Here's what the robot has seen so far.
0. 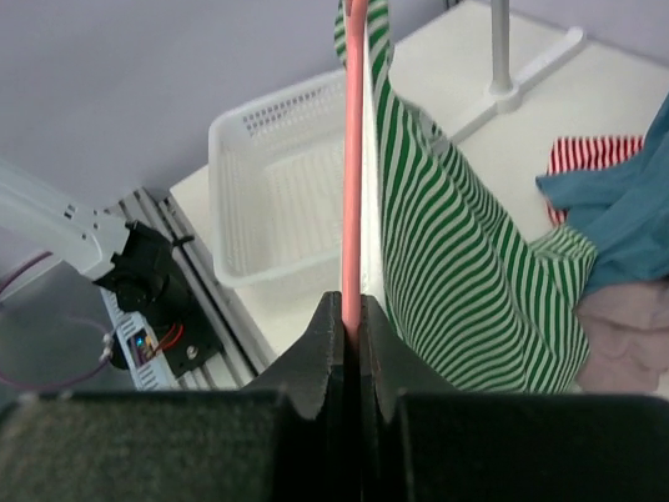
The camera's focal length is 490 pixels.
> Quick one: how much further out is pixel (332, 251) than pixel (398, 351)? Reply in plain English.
The camera's distance to pixel (332, 251) is greater than its distance to pixel (398, 351) by 441 mm.
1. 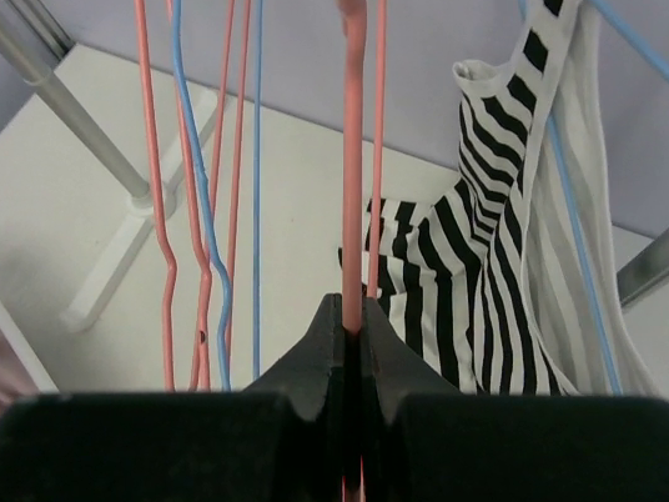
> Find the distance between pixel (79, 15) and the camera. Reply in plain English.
The camera's distance to pixel (79, 15) comes out to 725 mm.
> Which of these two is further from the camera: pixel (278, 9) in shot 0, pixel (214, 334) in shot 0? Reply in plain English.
For pixel (278, 9) in shot 0 versus pixel (214, 334) in shot 0, the deeper object is pixel (278, 9) in shot 0.
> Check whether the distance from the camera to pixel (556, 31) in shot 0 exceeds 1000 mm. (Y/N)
N
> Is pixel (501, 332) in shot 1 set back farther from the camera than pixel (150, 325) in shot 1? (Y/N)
N
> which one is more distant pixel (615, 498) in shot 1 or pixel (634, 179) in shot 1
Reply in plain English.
Looking at pixel (615, 498) in shot 1 and pixel (634, 179) in shot 1, the one further back is pixel (634, 179) in shot 1.
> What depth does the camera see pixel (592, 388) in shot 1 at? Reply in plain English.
In camera coordinates, pixel (592, 388) in shot 1 has a depth of 275 mm.
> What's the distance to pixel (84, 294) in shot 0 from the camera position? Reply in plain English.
Pixel (84, 294) in shot 0 appears at a camera distance of 767 mm.
